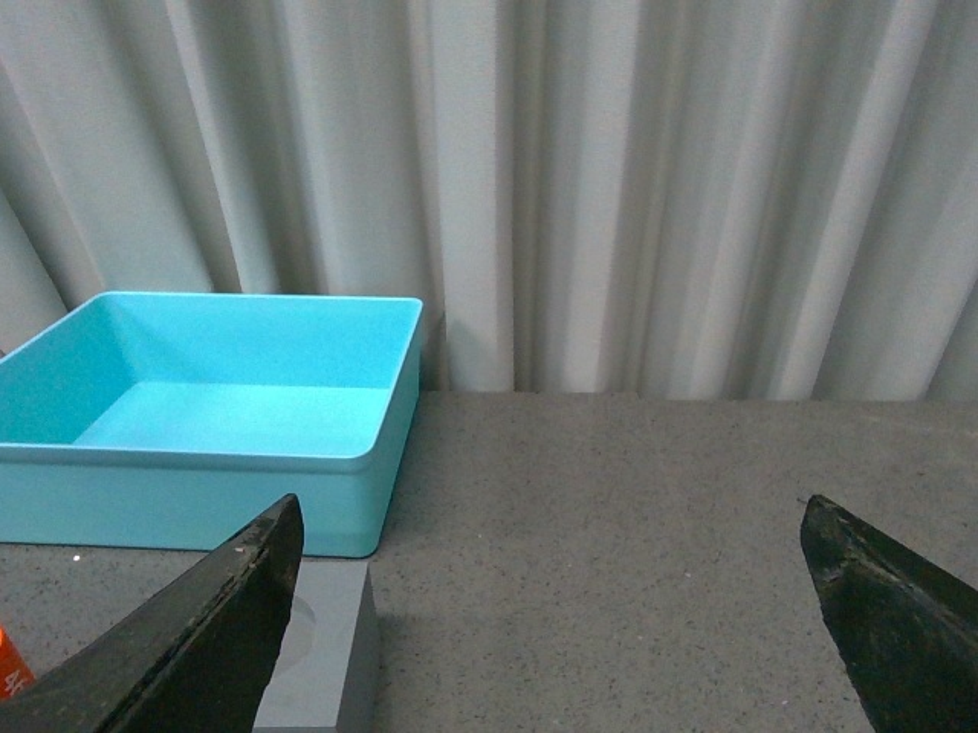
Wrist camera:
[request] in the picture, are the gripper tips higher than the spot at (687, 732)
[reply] Yes.
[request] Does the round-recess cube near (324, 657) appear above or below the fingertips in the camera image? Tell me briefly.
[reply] The round-recess cube near (324, 657) appears below the fingertips in the camera image.
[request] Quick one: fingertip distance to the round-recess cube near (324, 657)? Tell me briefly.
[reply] Something like 0.232 m.
